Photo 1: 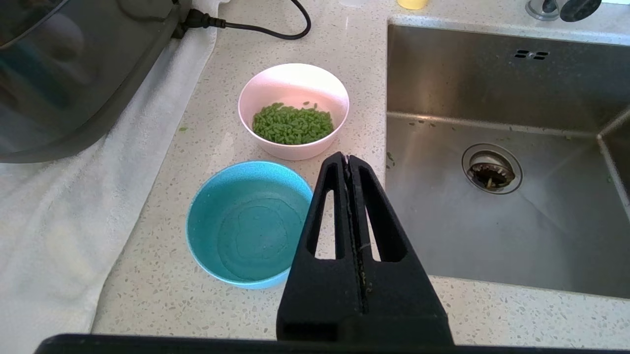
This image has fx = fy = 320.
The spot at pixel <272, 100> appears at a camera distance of 384 mm.
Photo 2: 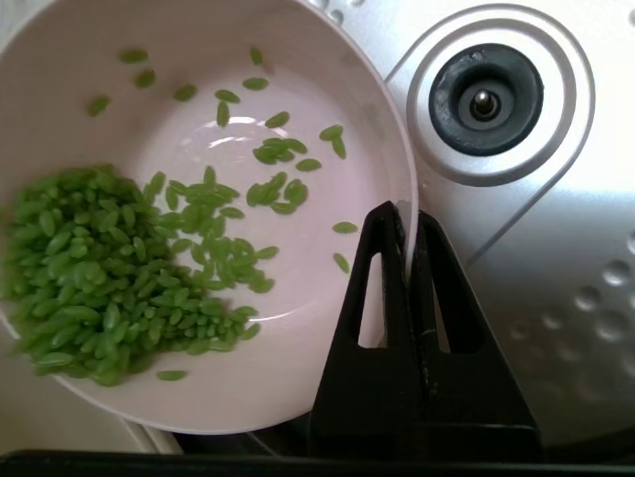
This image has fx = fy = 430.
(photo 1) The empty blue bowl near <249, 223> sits 316 mm from the camera.
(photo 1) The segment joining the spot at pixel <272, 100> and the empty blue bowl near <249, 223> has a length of 155 mm.
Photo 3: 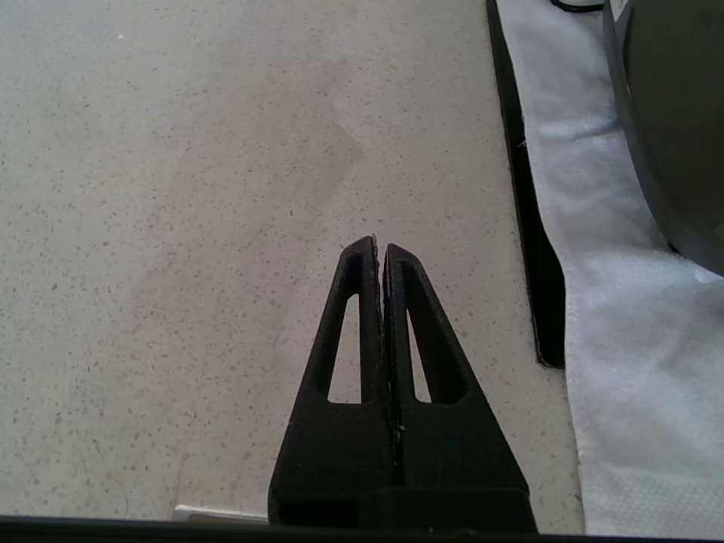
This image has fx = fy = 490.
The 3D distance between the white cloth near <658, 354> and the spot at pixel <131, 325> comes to 347 mm.
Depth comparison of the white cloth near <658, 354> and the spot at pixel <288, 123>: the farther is the spot at pixel <288, 123>.
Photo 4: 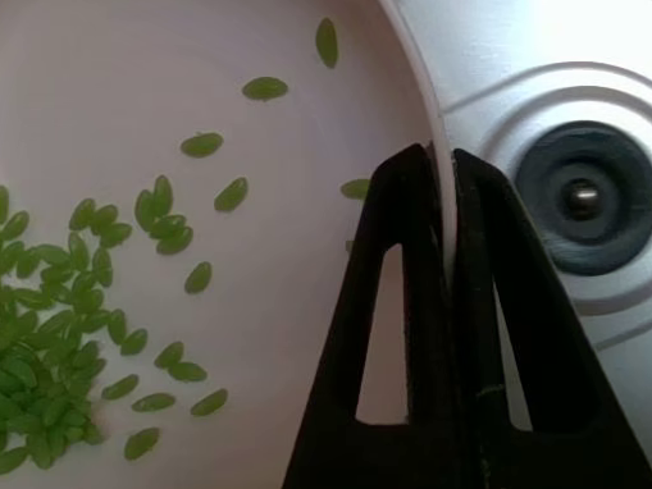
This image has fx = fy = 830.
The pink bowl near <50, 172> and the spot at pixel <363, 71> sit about 74 mm from each other.
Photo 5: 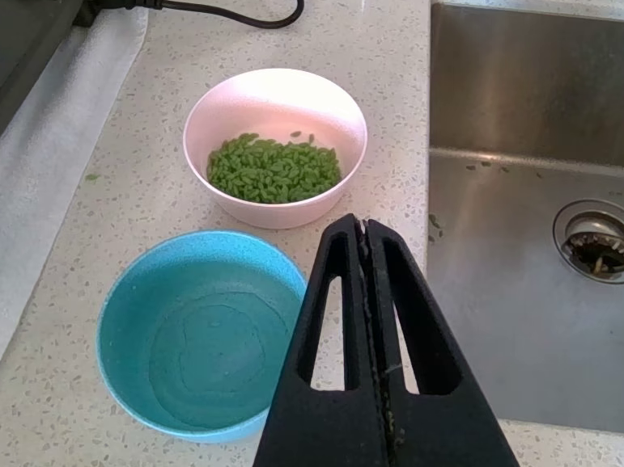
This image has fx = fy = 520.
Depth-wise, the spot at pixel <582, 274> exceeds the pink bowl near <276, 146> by 102 mm.
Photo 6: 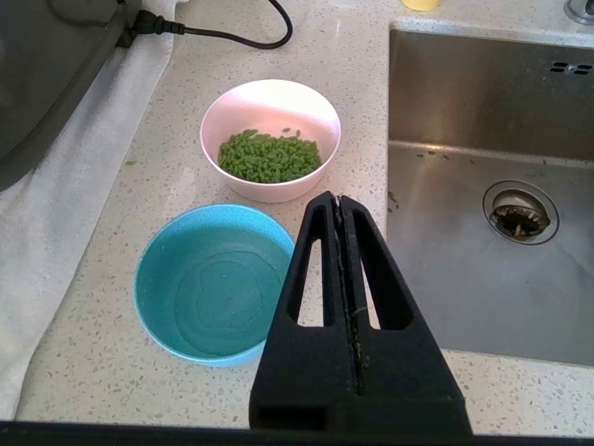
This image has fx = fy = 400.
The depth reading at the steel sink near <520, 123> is 493 mm.
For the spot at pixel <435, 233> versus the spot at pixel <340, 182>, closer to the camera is the spot at pixel <340, 182>.
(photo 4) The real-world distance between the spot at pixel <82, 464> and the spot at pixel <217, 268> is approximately 49 mm.
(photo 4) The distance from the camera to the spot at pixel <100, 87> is 175 mm.
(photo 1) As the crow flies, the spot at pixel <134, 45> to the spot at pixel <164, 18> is 59 mm.
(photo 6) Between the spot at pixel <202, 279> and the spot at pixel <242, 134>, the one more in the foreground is the spot at pixel <202, 279>.
